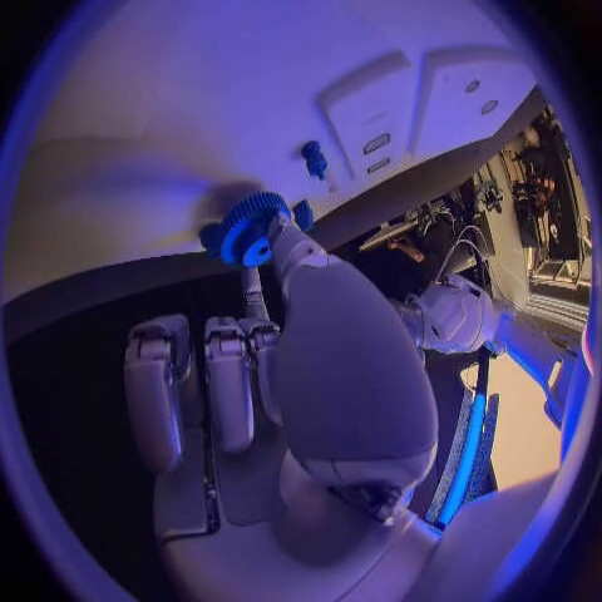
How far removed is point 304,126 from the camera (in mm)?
79

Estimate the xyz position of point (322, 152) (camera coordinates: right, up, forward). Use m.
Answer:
(0.020, 0.089, 0.107)

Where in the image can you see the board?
(190, 113)

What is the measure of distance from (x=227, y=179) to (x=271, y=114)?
1.86 inches

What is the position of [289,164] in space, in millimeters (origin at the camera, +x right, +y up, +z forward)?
(-5, 81, 110)

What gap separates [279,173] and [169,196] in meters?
0.078

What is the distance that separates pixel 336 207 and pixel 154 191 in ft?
0.748

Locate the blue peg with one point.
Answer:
(314, 158)

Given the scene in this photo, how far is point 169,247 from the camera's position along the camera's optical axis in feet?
0.433

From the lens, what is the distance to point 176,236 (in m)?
0.122

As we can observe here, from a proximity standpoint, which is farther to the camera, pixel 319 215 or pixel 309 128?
pixel 319 215

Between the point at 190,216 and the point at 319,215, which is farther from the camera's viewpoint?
the point at 319,215

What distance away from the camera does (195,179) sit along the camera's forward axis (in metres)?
0.081

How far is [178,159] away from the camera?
6.2 centimetres

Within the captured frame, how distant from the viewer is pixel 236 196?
0.388 ft

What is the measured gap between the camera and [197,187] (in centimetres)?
8.8

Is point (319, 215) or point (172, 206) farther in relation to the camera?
point (319, 215)

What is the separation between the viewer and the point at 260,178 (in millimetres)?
111
